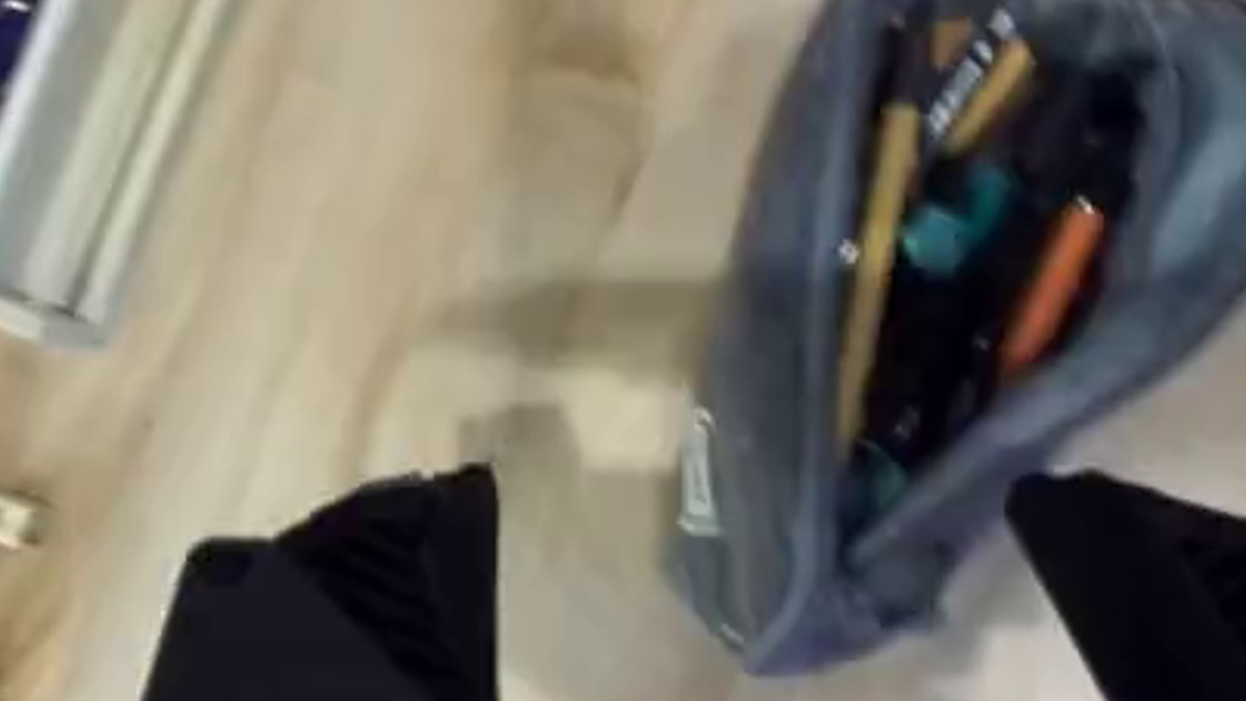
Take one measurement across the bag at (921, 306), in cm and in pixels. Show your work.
Physical size ≈ 10.5 cm
Endpoints: (740, 238), (1137, 387)
Apparent size = √((1137 - 740)² + (387 - 238)²) = 424 px
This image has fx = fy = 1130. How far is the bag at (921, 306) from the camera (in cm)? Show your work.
Depth = focal length · physical size / apparent size = 1130 · 10.5 / 424 = 28.0 cm
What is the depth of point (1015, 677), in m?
0.362
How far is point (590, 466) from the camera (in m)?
0.389
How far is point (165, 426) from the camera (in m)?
0.417
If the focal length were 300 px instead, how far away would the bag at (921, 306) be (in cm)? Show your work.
Depth = focal length · physical size / apparent size = 300 · 10.5 / 424 = 7.4 cm
